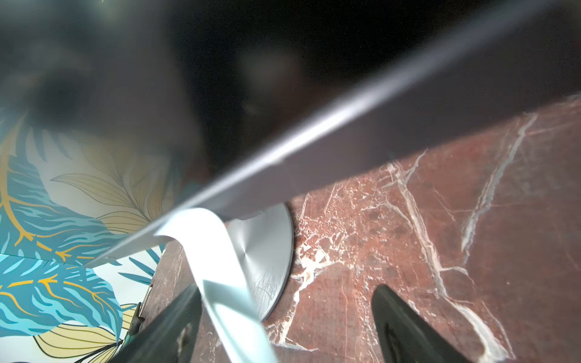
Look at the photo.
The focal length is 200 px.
Please verify whether the lens is less than 50 cm from the surface at x=314, y=244. (yes/no) -> Yes
The surface at x=509, y=267 and the surface at x=317, y=205: distance? -> Around 17.8 cm, point to point.
What distance separates the surface at x=380, y=304 from the surface at x=427, y=218? -> approx 12.4 cm
How far is the surface at x=427, y=218 from me, looking through this camera? -> That's 17.8 cm.
